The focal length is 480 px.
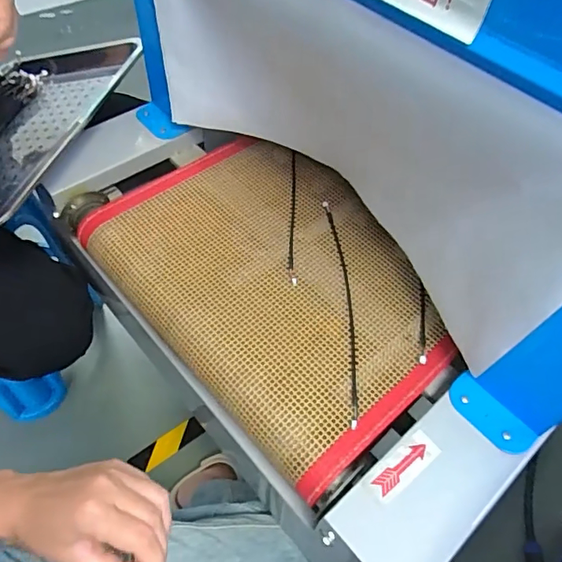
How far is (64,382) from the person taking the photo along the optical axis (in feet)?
3.452

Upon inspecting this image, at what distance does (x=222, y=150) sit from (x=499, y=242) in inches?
15.03

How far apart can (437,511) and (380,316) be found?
0.193 m

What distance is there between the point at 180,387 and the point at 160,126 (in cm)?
60.9

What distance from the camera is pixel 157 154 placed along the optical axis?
63.1cm

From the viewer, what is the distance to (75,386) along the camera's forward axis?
109.2 centimetres

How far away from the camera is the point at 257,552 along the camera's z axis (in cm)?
50.4

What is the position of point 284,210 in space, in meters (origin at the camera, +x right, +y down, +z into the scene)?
(0.004, -0.085, 0.585)

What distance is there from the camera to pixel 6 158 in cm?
60.7

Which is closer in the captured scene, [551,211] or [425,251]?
[551,211]

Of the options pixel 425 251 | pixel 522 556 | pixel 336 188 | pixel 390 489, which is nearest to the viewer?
pixel 390 489

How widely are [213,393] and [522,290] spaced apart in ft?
0.947

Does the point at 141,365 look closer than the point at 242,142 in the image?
No

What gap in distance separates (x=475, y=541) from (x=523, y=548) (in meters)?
0.098

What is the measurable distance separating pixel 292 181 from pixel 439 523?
0.409 meters

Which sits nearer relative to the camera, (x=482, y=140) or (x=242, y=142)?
(x=482, y=140)

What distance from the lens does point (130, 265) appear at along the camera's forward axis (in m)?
0.538

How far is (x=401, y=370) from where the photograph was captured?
0.470m

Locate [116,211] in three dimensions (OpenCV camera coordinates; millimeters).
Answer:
(-191, -81, 563)

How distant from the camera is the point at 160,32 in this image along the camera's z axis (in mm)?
579

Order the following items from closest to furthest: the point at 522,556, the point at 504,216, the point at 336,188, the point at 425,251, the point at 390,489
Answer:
the point at 504,216 < the point at 390,489 < the point at 425,251 < the point at 336,188 < the point at 522,556

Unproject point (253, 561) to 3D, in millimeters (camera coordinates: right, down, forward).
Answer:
(-28, 286, 495)

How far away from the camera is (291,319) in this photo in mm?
503
